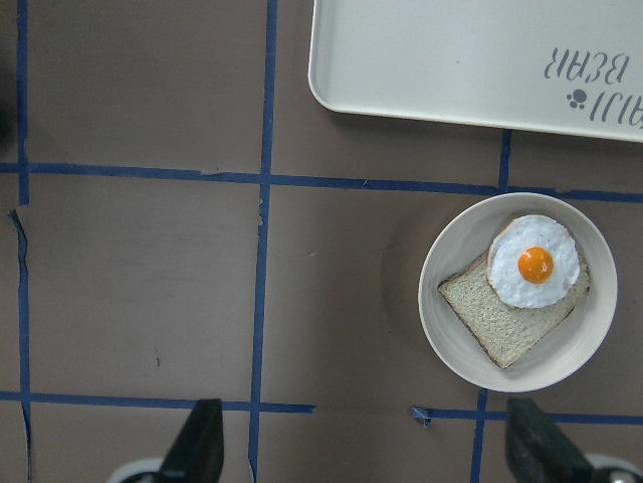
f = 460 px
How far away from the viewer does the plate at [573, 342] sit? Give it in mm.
478 millimetres or so.
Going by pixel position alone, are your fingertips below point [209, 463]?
No.
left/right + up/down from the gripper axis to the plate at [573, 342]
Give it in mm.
The gripper should go 244 millimetres to the right and 78 millimetres down.
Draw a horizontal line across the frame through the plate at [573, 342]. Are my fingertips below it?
Yes.
